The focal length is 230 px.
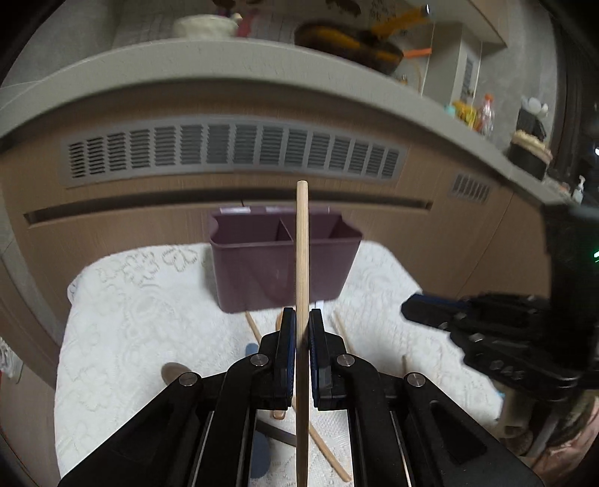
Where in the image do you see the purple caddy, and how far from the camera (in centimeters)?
(281, 262), 25.5 centimeters

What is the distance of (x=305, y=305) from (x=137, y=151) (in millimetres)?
300

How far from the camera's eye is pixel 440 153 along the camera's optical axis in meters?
0.41

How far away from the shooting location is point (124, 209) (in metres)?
0.28

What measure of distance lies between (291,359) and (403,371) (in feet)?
0.80

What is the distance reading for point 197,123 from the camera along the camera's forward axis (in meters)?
0.25

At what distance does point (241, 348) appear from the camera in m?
0.25

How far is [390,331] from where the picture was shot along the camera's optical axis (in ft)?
1.01

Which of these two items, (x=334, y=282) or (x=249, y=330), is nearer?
(x=249, y=330)

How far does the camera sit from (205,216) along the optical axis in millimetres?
336

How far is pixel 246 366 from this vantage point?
0.08 metres

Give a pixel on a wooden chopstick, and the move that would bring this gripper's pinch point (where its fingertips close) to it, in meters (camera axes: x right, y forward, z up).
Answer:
(301, 262), offset (0.001, -0.015, 0.030)

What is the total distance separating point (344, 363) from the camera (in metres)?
0.08

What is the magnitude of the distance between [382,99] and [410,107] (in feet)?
0.20

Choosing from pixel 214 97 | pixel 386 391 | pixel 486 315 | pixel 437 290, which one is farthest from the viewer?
pixel 437 290

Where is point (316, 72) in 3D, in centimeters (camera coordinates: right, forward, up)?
(2.1, 23.1, 23.5)

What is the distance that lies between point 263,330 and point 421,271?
0.58 meters

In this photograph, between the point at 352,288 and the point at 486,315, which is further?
the point at 352,288

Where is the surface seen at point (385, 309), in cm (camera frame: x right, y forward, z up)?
(13.5, 34.1, -8.9)
